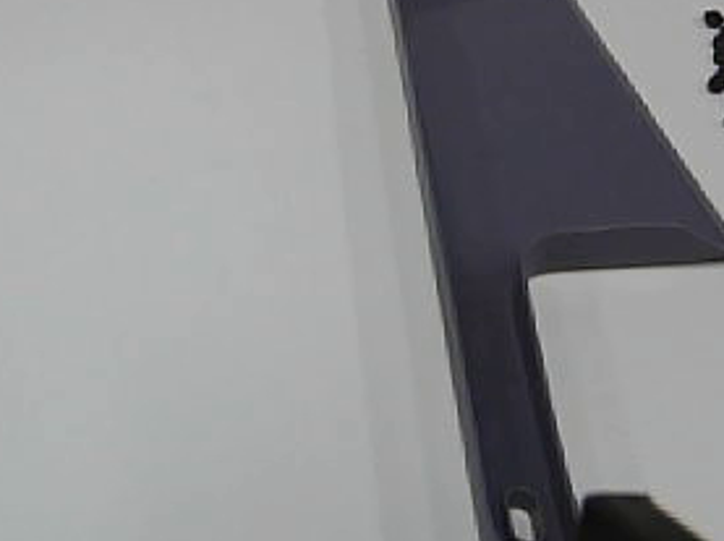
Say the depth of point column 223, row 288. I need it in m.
0.495 meters.
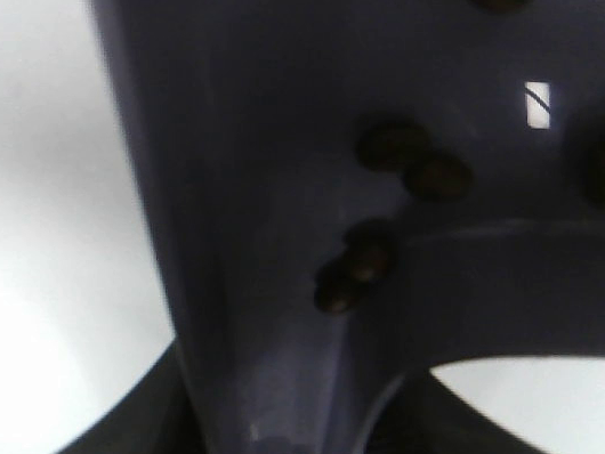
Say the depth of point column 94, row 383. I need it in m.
0.192 meters.
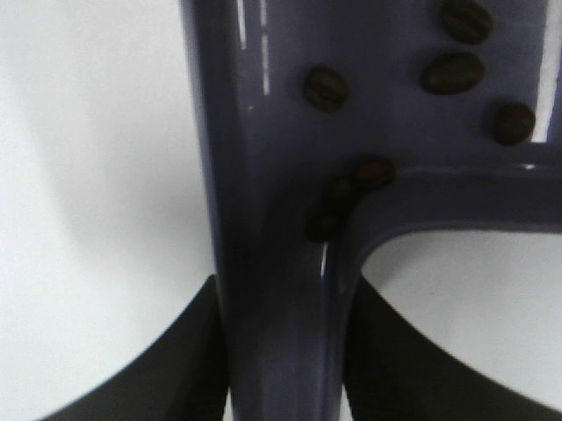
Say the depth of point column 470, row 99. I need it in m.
0.114 meters.
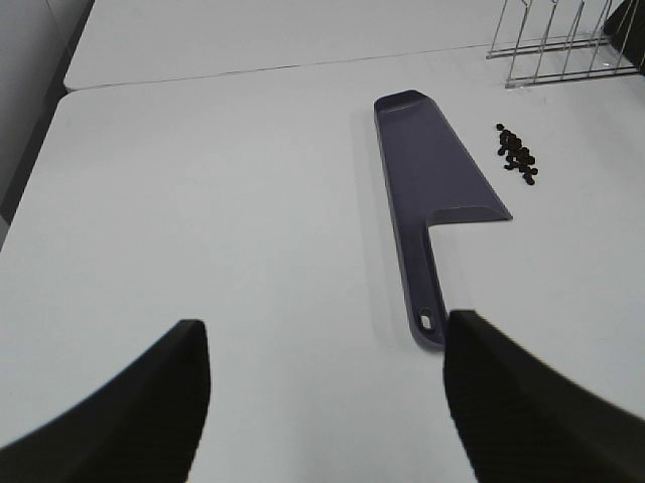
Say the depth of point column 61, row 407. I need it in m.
0.392 meters.
